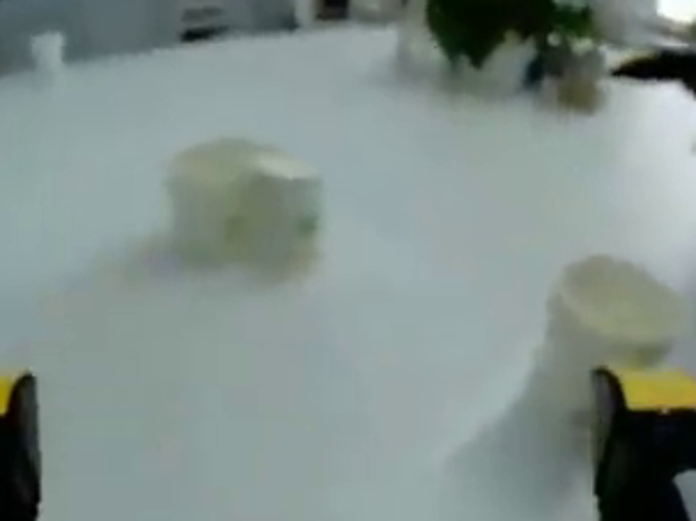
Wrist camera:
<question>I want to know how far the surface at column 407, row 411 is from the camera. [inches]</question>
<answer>~11.1in.</answer>
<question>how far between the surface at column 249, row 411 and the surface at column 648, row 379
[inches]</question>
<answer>~8.8in.</answer>
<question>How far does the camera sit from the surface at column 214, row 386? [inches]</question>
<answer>~11.2in.</answer>
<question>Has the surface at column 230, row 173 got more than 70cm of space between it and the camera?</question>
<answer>No.</answer>
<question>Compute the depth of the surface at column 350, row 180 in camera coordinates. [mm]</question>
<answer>~520mm.</answer>
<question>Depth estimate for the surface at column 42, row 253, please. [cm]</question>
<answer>~35.9cm.</answer>
